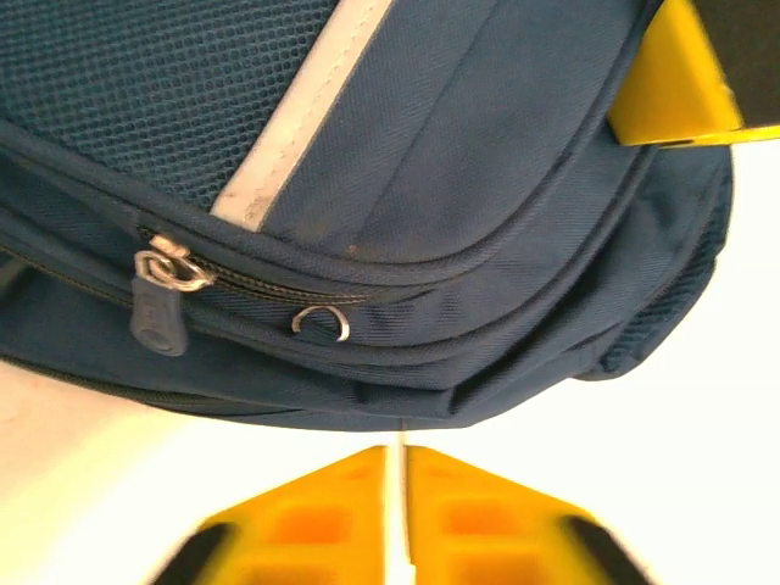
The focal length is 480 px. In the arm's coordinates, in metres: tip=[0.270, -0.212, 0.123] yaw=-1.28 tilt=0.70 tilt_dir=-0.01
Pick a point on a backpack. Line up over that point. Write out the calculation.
Backpack: pixel (307, 213)
Going straight down, the gripper lands at: (346, 432)
Gap right in the image ≈ -0.019 m
Gap up in the image ≈ 0.051 m
Image right, in the arm's axes = (cos(yaw), sin(yaw)) = (cos(-1.28), sin(-1.28)) = (0.287, -0.958)
Image up, in the arm's axes = (-sin(yaw), cos(yaw)) = (0.958, 0.287)
Move = gap right × image right + gap up × image up = -0.019 × (0.287, -0.958) + 0.051 × (0.958, 0.287) = (0.043, 0.033) m
Target = tip + move = (0.270, -0.212) + (0.043, 0.033) = (0.313, -0.179) m
Distance to move = √(0.043² + 0.033²) = 0.054 m
Lined up before moving (within 0.02 m)? 0.054 ≥ 0.02, so no
